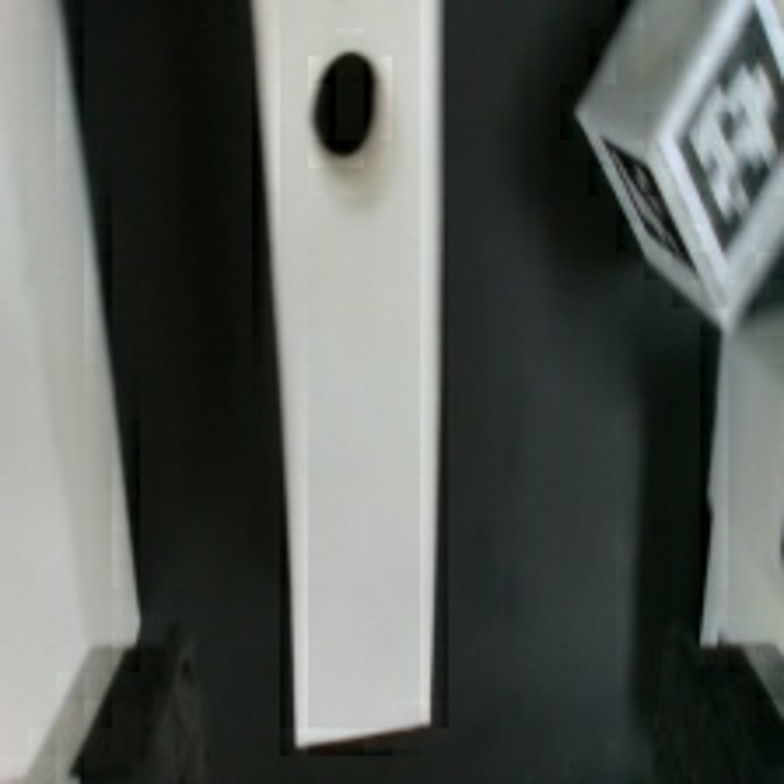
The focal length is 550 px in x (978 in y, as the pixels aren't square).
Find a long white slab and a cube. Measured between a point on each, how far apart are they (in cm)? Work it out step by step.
Long white slab: pixel (355, 239), depth ≈ 10.0 cm
Cube: pixel (684, 110), depth ≈ 10.7 cm
Gap in the image plane ≈ 6.5 cm
Depth gap = 10.7 − 10.0 = 0.7 cm
Distance = √(gap in the image plane² + depth gap²) = √(6.5² + 0.7²) = 6.5 cm
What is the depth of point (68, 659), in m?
0.109
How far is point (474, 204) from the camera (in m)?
0.134
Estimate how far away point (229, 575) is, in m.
0.146
